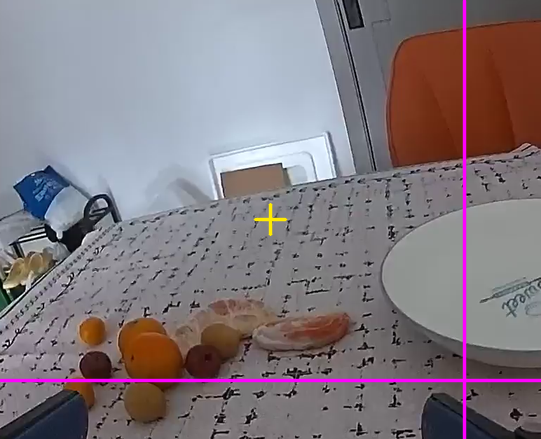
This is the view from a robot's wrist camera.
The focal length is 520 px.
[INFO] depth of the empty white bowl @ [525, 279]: 0.36m.
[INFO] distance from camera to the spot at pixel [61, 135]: 2.09m.
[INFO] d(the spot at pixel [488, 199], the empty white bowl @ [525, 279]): 0.17m.
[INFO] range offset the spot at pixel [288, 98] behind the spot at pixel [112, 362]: 1.48m.
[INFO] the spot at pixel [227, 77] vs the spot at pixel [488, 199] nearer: The spot at pixel [488, 199].
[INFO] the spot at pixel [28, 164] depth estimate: 2.16m.
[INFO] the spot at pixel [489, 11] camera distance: 1.62m.
